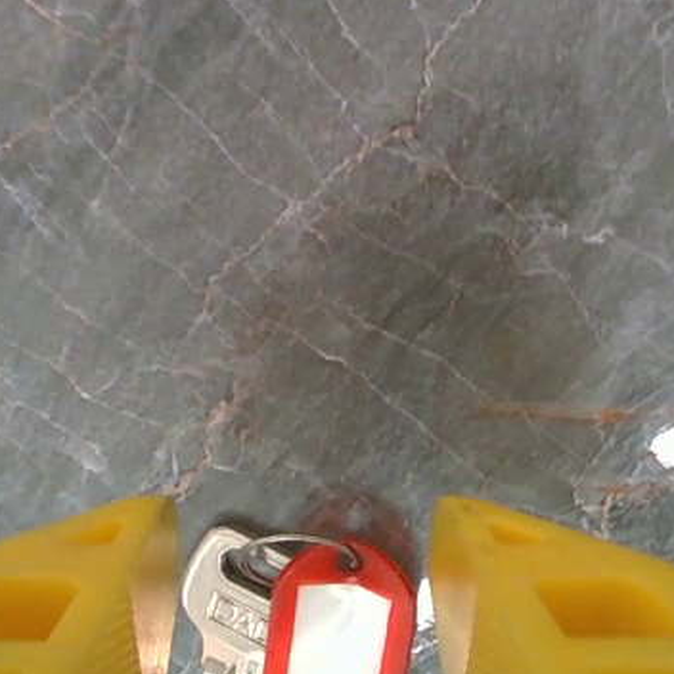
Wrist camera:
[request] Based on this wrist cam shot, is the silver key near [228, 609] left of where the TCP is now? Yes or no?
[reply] yes
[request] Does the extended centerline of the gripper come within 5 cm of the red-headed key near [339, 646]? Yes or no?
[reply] yes
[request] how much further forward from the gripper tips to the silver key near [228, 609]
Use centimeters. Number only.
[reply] 1.5
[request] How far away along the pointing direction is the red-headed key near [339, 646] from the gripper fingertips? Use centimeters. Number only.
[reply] 0.5
